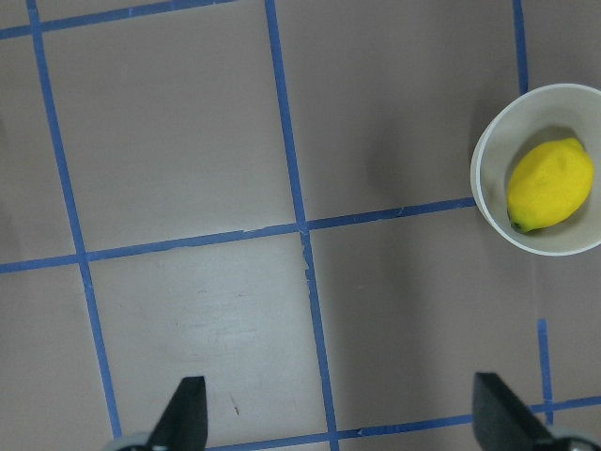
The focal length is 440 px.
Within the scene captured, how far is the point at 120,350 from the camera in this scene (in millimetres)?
479

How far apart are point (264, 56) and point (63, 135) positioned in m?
0.22

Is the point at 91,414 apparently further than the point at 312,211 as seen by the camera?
Yes

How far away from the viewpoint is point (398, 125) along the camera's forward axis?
1.465 feet

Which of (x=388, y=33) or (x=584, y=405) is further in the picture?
(x=584, y=405)

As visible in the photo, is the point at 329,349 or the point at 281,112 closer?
the point at 281,112

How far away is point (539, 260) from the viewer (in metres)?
0.46

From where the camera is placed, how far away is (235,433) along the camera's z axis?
489 millimetres

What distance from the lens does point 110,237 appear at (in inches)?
18.23

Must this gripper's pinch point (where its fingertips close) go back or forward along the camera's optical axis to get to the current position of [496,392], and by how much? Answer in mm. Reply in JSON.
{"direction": "back", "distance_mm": 31}

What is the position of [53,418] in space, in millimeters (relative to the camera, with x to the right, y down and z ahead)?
(-281, 216, 489)

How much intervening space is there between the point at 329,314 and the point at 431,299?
11.1 centimetres

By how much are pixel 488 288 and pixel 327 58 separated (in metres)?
0.29

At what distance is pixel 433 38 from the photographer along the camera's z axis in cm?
43.6

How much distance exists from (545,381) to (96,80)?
575 millimetres

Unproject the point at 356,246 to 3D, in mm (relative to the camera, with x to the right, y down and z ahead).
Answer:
(57, 20, 462)

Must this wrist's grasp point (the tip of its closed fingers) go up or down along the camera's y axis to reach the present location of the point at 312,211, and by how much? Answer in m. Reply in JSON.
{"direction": "up", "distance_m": 0.074}

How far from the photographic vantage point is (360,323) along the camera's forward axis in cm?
47.2

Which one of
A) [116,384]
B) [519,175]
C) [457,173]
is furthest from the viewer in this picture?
[116,384]

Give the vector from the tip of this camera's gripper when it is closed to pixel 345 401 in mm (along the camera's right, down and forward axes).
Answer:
(34, 136, 323)

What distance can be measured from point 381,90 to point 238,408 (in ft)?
1.23

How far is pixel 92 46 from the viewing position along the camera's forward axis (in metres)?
0.44

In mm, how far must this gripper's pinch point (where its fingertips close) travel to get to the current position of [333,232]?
305

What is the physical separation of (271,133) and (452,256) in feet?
0.75

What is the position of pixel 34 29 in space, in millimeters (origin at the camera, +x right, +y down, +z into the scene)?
(-272, -200, 439)

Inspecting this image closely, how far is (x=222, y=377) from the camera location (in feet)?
1.58

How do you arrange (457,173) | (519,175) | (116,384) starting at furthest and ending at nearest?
(116,384), (457,173), (519,175)
